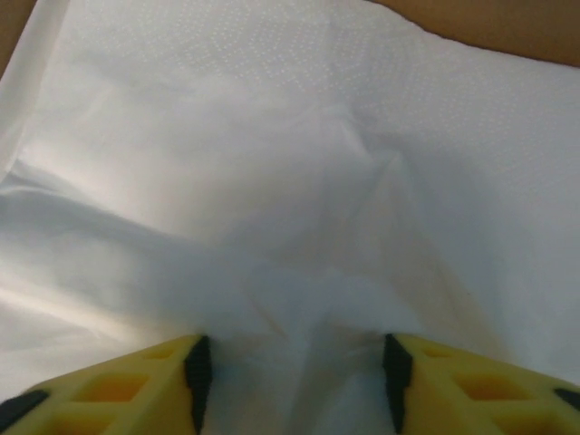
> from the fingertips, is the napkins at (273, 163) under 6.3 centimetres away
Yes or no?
yes
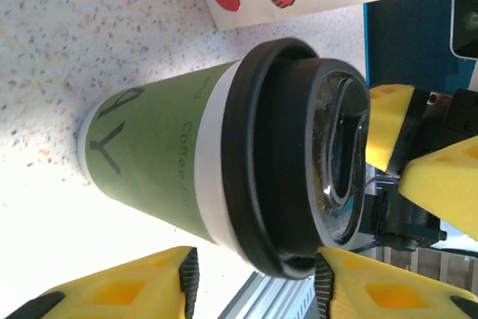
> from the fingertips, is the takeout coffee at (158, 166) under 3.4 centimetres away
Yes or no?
no
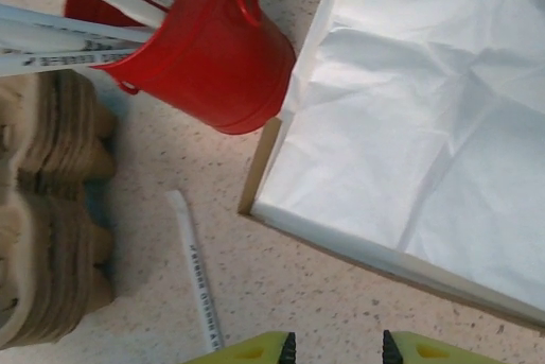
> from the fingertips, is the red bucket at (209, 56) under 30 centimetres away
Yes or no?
yes
